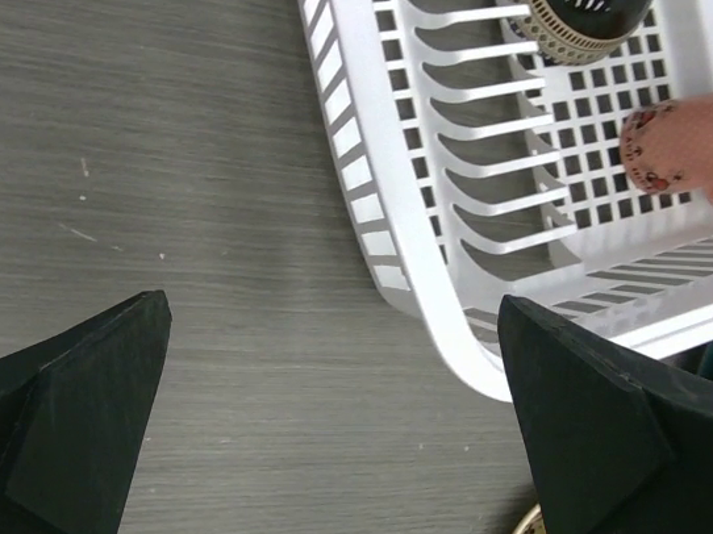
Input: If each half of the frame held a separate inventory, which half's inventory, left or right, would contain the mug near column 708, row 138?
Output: right
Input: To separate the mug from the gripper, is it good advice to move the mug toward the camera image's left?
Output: no
